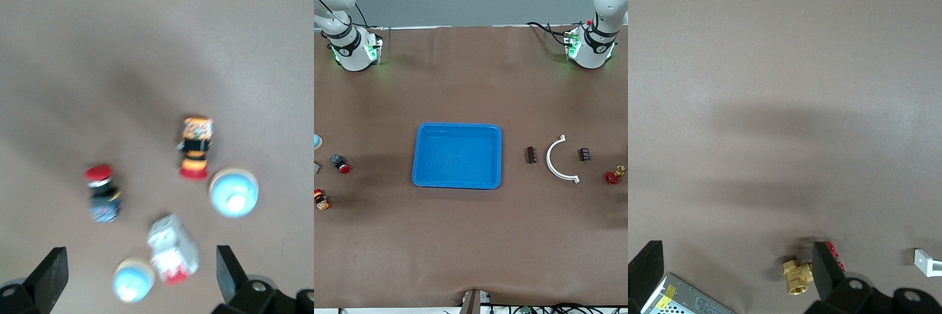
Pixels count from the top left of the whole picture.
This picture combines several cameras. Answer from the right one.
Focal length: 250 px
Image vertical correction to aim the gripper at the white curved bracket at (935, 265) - down
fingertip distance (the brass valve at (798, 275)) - 18.1 cm
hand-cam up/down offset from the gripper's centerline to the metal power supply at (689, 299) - down 12.7 cm
